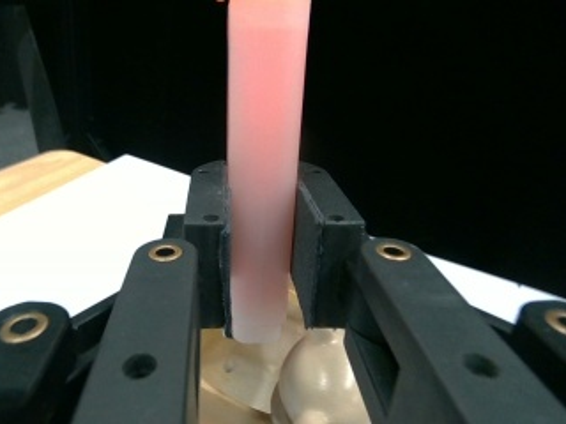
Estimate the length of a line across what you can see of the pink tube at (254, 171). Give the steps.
True span ≈ 1.6 cm
Opposite edges: (229, 171), (296, 171)
Span in pixels = 296 - 229 = 67 px
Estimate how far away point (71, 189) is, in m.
0.343
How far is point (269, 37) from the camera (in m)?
0.080
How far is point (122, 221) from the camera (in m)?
0.311
